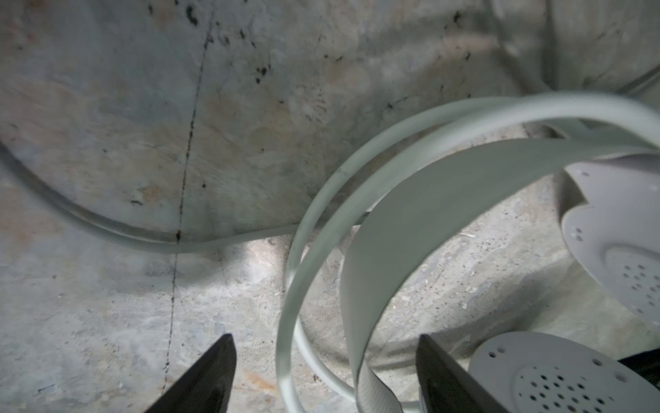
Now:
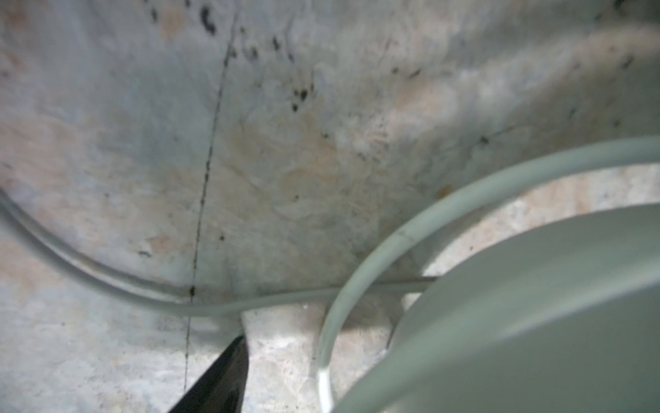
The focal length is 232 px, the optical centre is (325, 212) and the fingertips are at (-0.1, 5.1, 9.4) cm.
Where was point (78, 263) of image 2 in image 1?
[74, 213]
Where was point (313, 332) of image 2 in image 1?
[281, 267]
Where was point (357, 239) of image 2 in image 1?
[310, 182]
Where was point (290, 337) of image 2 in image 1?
[263, 273]
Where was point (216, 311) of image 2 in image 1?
[199, 247]
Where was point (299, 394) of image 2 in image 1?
[273, 328]
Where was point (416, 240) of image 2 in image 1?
[349, 174]
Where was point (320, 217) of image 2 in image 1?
[281, 166]
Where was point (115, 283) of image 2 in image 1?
[108, 229]
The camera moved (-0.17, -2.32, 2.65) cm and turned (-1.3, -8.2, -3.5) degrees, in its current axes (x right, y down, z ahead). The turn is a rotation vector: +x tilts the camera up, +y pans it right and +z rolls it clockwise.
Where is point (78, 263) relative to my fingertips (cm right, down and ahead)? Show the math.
Match in image 1: (74, 213)
Lens distortion: small
Without the rotation = (74, 213) rotated by (1.3, 8.2, 3.5) degrees = (137, 195)
Parallax in y = 195 - 263 = -68 px
Pixels from centre = 195 - 212 = -17 px
Depth = (focal length * move down - pixels from centre * move ahead) / parallax = (232 * (-2.32) - (-17) * 2.65) / (-68) = (-538.24 - (-45.05)) / (-68) = -493.19 / (-68) = 7.3 cm
Right of the camera = (x - centre x) * depth / focal length = (78 - 325) * 7.3 / 232 = -7.8 cm
Down from the camera = (y - centre y) * depth / focal length = (263 - 212) * 7.3 / 232 = 1.6 cm
From the fingertips = (right, down, depth) - fingertips = (-7.8, 1.6, 7.3) - (-0.1, 5.1, 9.4) = (-7.7, -3.5, -2.1) cm
Would closing now pinch that exact spot? no
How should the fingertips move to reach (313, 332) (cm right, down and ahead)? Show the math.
Match in image 1: (281, 267)
Lens distortion: small
Without the rotation = (281, 267) rotated by (1.3, 8.2, 3.5) degrees = (312, 259)
Parallax in y = 259 - 332 = -73 px
Pixels from centre = 259 - 212 = 47 px
Depth = (focal length * move down - pixels from centre * move ahead) / parallax = (232 * (-2.32) - 47 * 2.65) / (-73) = (-538.24 - 124.55) / (-73) = -662.79 / (-73) = 9.1 cm
Right of the camera ≈ -0.5 cm
Down from the camera ≈ 4.4 cm
From the fingertips = (right, down, depth) - fingertips = (-0.5, 4.4, 9.1) - (-0.1, 5.1, 9.4) = (-0.4, -0.7, -0.3) cm
Would closing now pinch that exact spot? yes
